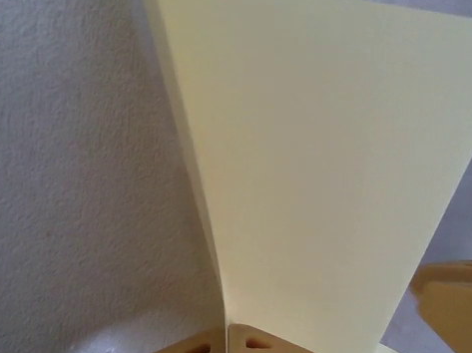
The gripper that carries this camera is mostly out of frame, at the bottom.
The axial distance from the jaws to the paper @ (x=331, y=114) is 7.1 cm.
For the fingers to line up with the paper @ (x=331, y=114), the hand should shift 3.8 cm right.
